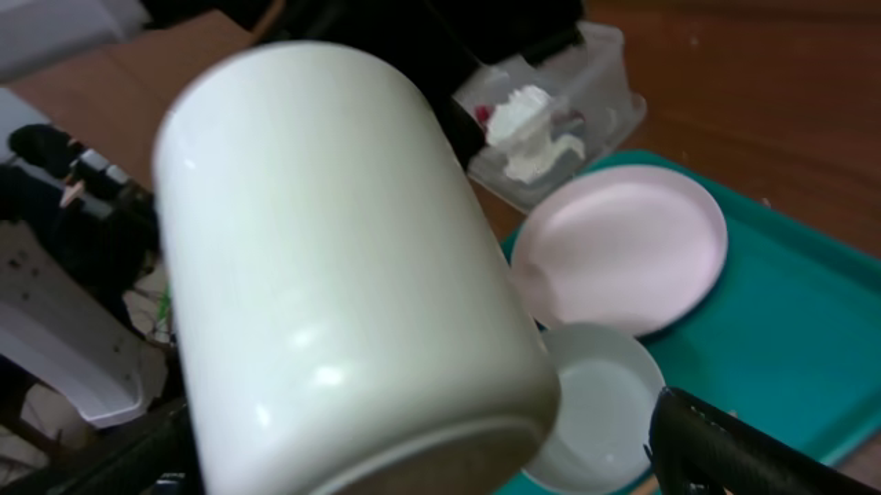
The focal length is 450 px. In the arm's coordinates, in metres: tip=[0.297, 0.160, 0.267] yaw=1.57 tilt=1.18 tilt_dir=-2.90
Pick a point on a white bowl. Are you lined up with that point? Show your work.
White bowl: pixel (592, 459)
Going straight down, the gripper lands at: (435, 409)
Error right in the picture ≈ -0.025 m (measured parallel to the ground, though from here the point appears right of the landing spot)
Error up in the picture ≈ 0.052 m (measured parallel to the ground, though from here the point appears below the landing spot)
Picture right, in the arm's axes = (cos(yaw), sin(yaw)) = (cos(1.57), sin(1.57)) = (0.001, 1.000)
Picture up, in the arm's axes = (-sin(yaw), cos(yaw)) = (-1.000, 0.001)
Move = error right × picture right + error up × picture up = -0.025 × (0.001, 1.000) + 0.052 × (-1.000, 0.001) = (-0.052, -0.025) m
Target = tip + move = (0.297, 0.160) + (-0.052, -0.025) = (0.245, 0.135) m
Distance to move = √((-0.052)² + (-0.025)²) = 0.058 m
Lined up (within 0.02 m)? 0.058 ≥ 0.02, so no
